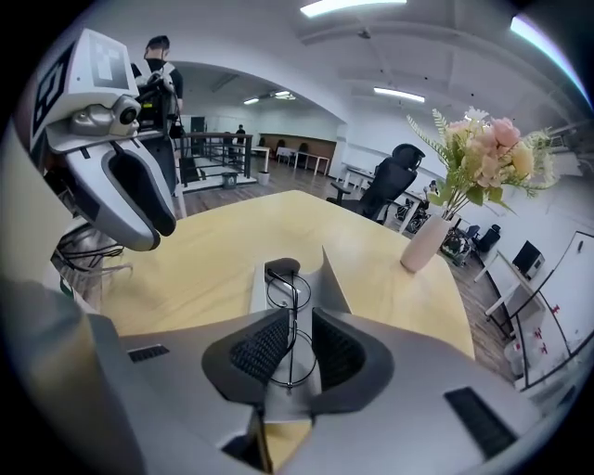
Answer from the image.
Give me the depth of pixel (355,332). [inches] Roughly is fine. Its depth is about 3 in.
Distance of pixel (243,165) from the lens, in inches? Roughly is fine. The depth is 111 in.
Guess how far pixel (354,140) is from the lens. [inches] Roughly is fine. Around 165 in.
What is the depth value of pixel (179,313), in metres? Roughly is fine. 0.12 m or so.
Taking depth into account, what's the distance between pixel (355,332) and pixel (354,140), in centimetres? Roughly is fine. Best guess: 573 cm.
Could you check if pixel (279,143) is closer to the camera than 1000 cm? yep
